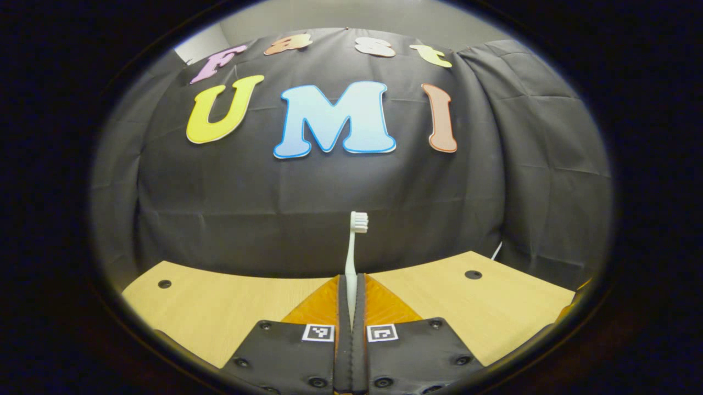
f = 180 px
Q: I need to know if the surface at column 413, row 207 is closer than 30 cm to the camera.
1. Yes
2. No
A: 2.
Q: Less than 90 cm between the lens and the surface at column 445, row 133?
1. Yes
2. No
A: 1.
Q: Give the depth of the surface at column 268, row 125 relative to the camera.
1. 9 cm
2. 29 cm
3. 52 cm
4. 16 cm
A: 3.
